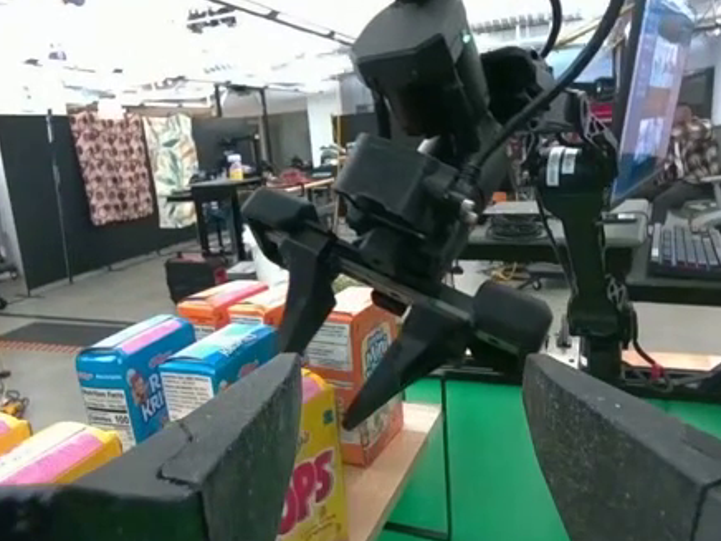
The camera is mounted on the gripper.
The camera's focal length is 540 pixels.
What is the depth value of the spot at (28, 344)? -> around 3.68 m
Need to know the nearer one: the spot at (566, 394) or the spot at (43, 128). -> the spot at (566, 394)
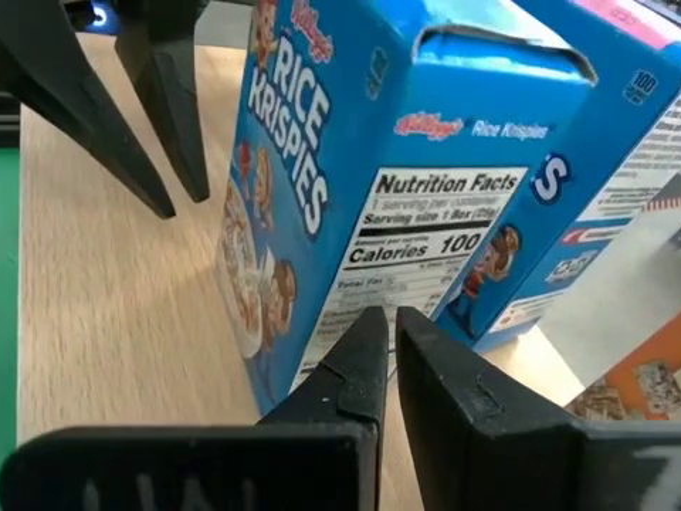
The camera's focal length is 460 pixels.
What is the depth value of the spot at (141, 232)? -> around 0.19 m
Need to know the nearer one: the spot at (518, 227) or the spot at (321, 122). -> the spot at (321, 122)
